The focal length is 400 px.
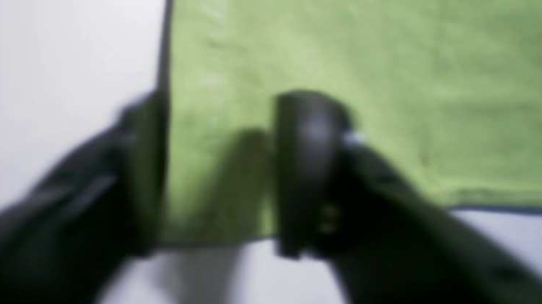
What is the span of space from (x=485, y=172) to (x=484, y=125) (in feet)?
0.06

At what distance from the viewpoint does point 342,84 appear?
138 mm

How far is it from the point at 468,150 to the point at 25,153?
0.15m

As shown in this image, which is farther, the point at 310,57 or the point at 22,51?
the point at 310,57

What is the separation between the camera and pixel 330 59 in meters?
0.14

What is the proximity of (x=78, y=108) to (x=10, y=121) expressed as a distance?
1.7 cm

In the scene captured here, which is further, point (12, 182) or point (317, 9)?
point (317, 9)

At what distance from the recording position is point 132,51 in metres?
0.10

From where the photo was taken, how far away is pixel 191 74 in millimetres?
113

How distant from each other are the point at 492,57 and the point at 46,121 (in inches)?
6.35

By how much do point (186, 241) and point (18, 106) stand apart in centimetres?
6.0

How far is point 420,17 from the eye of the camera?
148 millimetres

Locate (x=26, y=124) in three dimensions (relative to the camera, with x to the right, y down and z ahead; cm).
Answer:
(-6.3, -0.7, 9.5)

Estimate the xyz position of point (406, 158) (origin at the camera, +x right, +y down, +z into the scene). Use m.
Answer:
(0.047, 0.002, 0.146)

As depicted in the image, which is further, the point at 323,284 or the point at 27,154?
the point at 323,284

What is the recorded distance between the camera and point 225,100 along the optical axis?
0.12 meters

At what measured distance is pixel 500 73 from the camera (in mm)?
167

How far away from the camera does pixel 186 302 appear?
0.12 meters

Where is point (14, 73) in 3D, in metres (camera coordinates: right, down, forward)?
(-0.064, -0.020, 0.092)

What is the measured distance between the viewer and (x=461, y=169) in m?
0.16

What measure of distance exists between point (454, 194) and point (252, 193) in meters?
0.08
